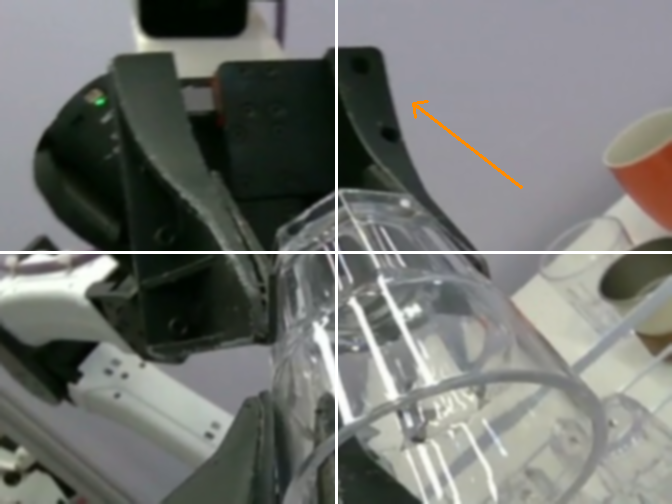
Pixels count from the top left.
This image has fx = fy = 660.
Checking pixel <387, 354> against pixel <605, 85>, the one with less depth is pixel <387, 354>.
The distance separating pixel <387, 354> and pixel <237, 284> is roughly 73 millimetres.
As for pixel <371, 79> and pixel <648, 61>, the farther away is pixel <648, 61>.
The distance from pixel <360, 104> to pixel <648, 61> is 716 millimetres.
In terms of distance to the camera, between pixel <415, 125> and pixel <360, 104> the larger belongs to pixel <415, 125>.
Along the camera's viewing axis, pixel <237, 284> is 184 millimetres out.
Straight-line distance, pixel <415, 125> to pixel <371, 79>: 561 millimetres.
